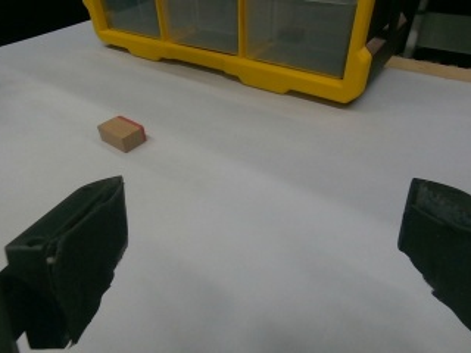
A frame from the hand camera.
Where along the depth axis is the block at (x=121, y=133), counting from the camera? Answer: 26.7 cm
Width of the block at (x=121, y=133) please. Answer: 3.2 cm
